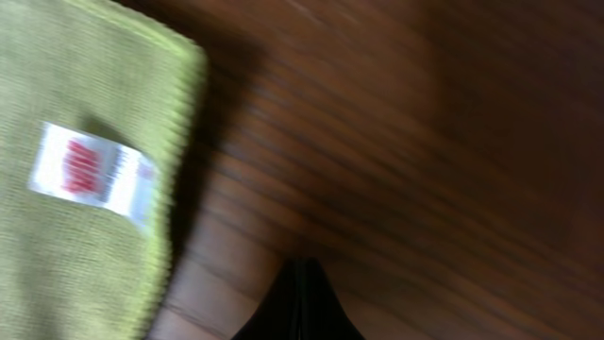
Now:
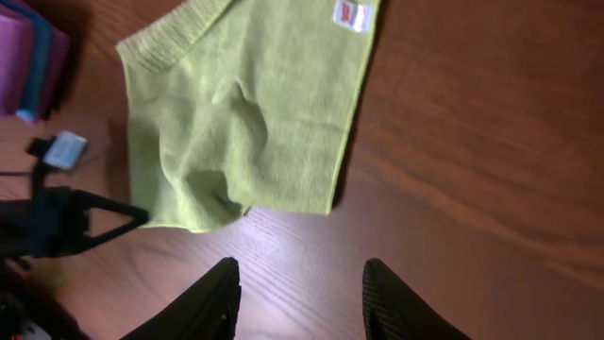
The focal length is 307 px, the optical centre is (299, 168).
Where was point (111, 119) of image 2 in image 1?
out of view
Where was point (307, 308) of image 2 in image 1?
out of view
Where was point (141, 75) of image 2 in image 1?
out of view
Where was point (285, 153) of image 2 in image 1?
out of view
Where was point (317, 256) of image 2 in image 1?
out of view
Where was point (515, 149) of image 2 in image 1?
out of view
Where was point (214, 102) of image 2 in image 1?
out of view
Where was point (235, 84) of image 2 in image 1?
out of view
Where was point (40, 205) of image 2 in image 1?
out of view
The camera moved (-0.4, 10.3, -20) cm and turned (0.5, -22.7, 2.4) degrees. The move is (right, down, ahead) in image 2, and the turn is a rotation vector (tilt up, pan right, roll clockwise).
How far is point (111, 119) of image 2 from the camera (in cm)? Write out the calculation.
Same point in image 1: out of view, so can't triangulate
Estimated depth ≈ 39.4 cm
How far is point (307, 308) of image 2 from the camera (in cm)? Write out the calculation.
Same point in image 1: out of view, so can't triangulate
Estimated depth ≈ 32.4 cm
